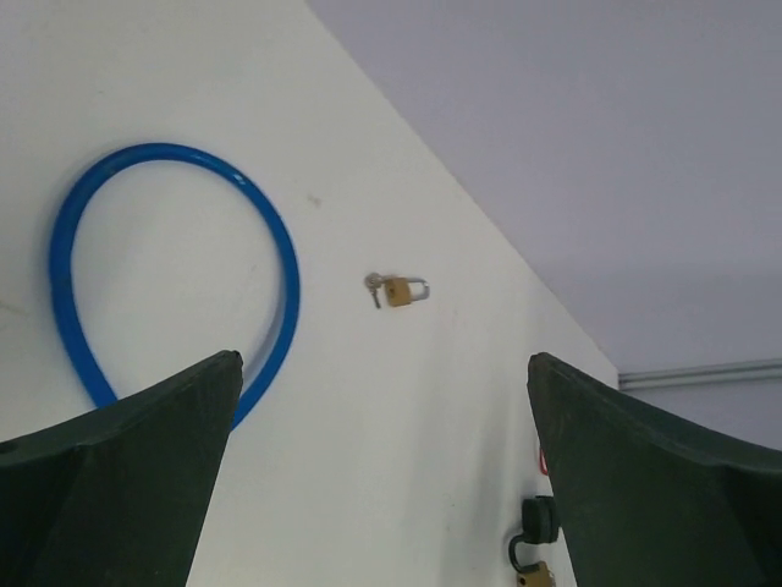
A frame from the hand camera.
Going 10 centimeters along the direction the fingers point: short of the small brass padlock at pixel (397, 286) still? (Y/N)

Y.

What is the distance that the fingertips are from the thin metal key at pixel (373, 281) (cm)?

33.7

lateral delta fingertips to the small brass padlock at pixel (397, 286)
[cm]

0.8 right

